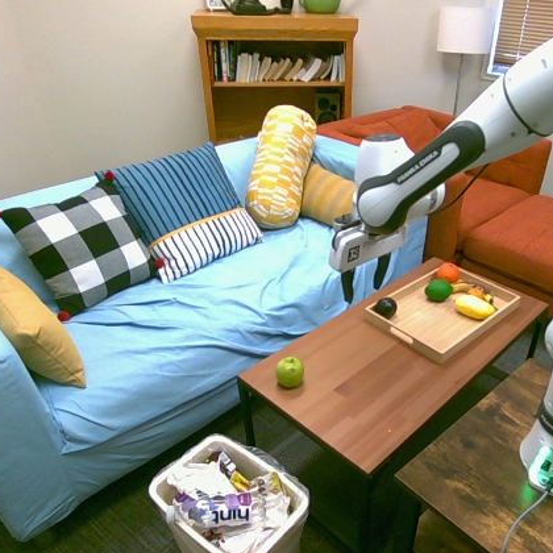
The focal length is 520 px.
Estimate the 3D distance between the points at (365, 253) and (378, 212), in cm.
20.0
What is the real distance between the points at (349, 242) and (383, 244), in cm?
10.9
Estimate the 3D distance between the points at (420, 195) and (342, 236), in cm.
22.5
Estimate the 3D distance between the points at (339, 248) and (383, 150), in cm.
20.0
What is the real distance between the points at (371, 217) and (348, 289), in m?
0.26
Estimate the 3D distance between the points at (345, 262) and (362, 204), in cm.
17.3
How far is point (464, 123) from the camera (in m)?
0.76
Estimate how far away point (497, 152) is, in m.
0.77
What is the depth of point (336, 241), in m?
1.01
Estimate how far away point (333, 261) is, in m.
1.04
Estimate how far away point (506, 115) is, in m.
0.74
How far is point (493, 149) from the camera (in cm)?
76.7
